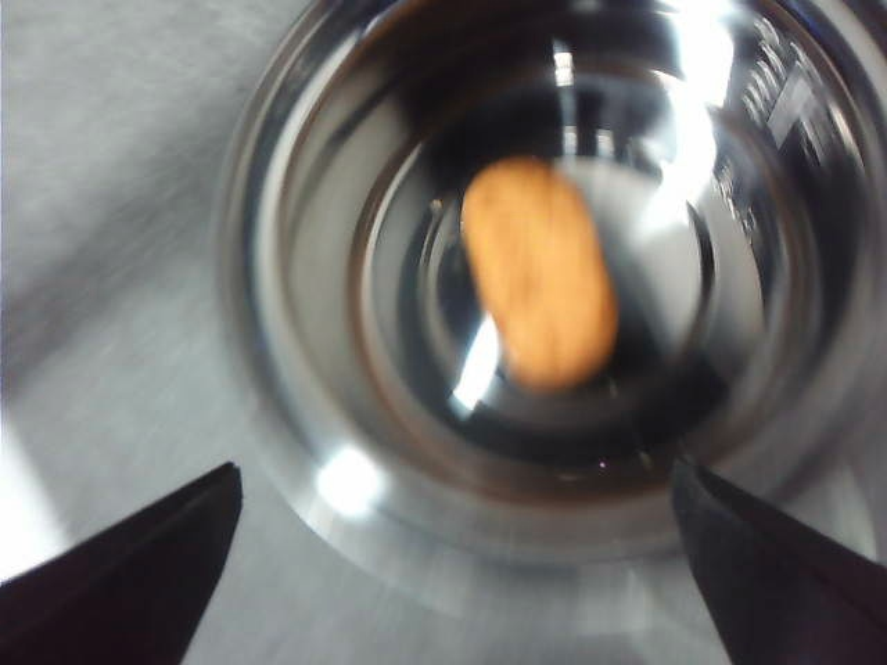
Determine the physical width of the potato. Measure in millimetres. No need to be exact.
51 mm.

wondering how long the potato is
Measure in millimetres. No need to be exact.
99 mm.

